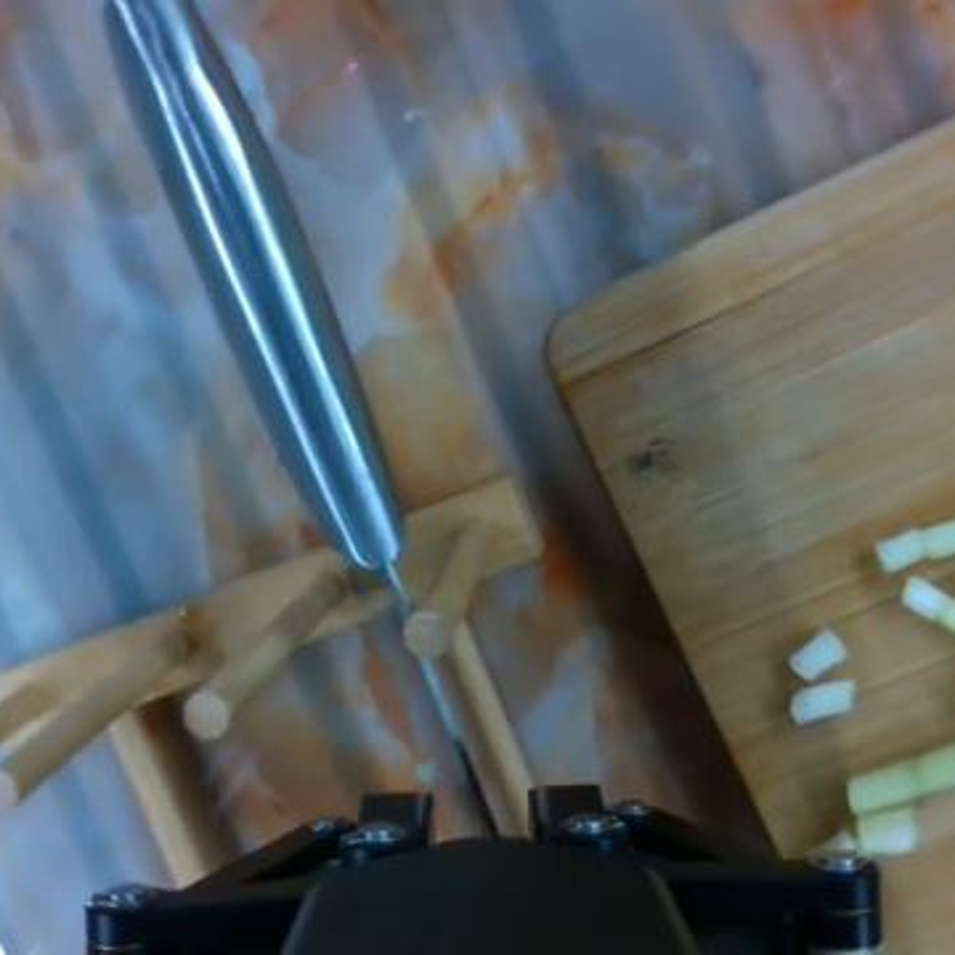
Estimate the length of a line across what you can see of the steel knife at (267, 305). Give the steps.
True span ≈ 2.1 cm
Edges: (224, 324), (324, 281)
Apparent span = √((324 - 224)² + (324 - 281)²) = 109 px
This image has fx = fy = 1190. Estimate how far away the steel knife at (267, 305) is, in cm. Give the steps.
Distance = focal length × true span / apparent span = 1190 × 2.1 / 109 = 22.9 cm
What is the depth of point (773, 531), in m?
0.296
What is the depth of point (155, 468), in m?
0.330
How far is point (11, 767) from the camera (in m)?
0.239
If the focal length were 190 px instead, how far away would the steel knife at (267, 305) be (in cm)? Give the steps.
Distance = focal length × true span / apparent span = 190 × 2.1 / 109 = 3.7 cm
